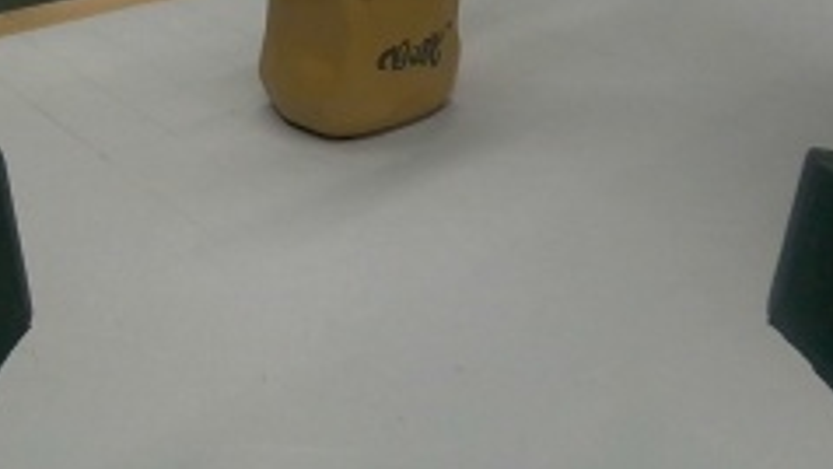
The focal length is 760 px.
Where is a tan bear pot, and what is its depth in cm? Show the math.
Pixel: (358, 71)
Endpoints: (266, 13), (458, 21)
Size in pixels = sqrt((458 - 266)^2 + (21 - 13)^2) = 192 px
Actual size: about 7.6 cm
Distance from the camera = focal length * actual size / size in pixels = 760 * 7.6 / 192 = 30.1 cm
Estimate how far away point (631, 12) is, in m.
0.446
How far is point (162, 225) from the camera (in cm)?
25.2
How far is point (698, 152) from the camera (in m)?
0.303
